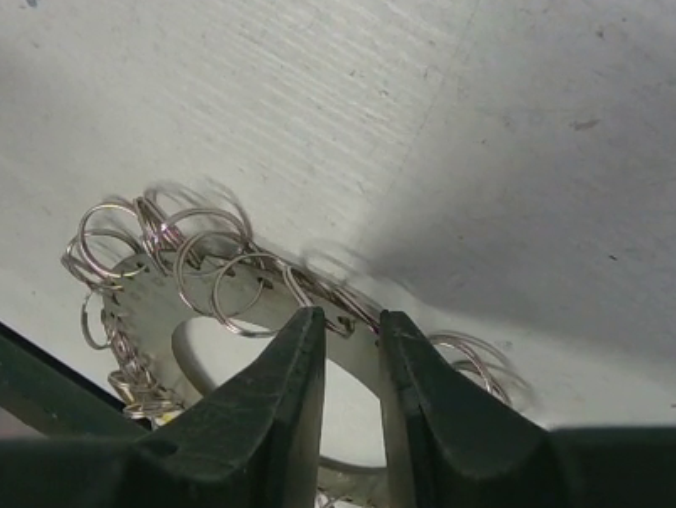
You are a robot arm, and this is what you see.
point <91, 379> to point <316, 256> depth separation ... 6.3 inches
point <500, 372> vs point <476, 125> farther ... Point <500, 372>
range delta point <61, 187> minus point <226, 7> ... 3.1 inches
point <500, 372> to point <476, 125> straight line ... 2.8 inches
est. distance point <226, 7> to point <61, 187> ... 4.1 inches
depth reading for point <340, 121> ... 5.1 inches
